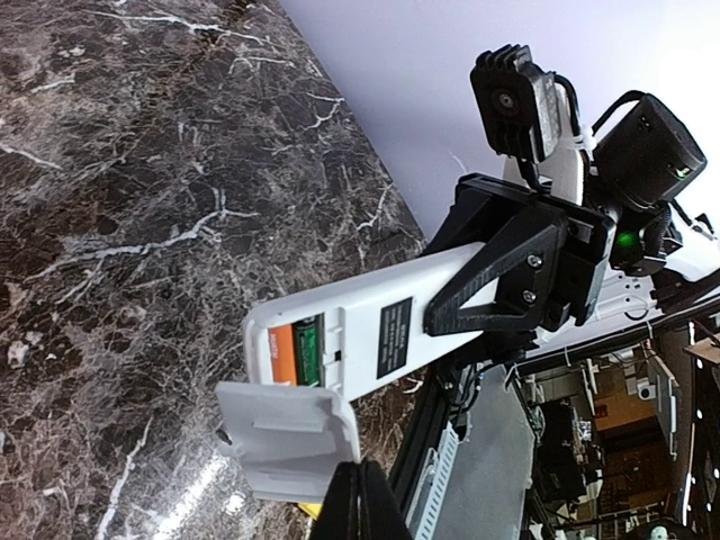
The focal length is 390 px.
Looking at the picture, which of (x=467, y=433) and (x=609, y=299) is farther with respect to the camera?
(x=467, y=433)

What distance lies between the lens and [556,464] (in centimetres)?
279.6

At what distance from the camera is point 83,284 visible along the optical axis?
0.699 ft

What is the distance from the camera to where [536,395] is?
3676 millimetres

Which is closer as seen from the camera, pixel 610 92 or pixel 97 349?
pixel 97 349

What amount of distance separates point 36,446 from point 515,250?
27.7 cm

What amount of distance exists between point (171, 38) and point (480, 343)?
23.36 inches

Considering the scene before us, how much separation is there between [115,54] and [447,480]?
2.122 ft

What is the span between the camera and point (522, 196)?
19.2 cm

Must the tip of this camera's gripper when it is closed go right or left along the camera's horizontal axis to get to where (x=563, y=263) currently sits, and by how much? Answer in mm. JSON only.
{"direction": "right", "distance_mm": 108}

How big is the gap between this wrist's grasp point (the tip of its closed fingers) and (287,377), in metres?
0.052

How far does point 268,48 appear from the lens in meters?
0.491

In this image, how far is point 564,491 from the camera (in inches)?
109.34

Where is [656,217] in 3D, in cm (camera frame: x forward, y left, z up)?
(22.0, -22.4, 3.9)

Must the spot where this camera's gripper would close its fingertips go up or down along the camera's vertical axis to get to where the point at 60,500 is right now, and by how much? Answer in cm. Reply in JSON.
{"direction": "down", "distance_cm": 7.8}

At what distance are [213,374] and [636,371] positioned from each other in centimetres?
95.3

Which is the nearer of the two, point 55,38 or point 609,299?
point 55,38

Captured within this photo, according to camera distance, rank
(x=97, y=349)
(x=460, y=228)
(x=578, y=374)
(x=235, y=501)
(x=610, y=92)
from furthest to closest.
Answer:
(x=578, y=374) → (x=610, y=92) → (x=235, y=501) → (x=97, y=349) → (x=460, y=228)

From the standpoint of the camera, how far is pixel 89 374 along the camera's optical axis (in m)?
0.198

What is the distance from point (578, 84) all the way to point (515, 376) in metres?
0.648

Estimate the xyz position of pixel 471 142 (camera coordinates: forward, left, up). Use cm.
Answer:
(65.7, -22.2, 23.6)

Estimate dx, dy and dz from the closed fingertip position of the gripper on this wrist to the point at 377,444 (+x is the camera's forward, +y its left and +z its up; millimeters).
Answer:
(305, -27, -137)

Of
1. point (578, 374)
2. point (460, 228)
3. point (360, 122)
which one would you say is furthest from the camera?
point (578, 374)

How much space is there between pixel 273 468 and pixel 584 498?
487.6 cm

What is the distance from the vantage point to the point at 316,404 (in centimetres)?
8.7

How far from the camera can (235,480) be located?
0.828 ft

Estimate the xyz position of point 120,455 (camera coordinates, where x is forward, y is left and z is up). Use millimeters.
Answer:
(194, 144, -115)
